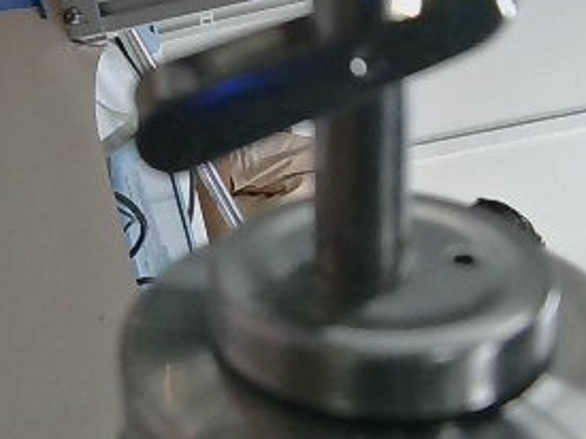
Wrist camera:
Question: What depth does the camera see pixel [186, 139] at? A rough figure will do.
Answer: 143 mm

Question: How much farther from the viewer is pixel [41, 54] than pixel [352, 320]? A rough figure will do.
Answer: 409 mm

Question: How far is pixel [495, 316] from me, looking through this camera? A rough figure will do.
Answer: 134 mm

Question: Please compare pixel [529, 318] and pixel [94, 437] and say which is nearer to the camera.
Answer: pixel [529, 318]

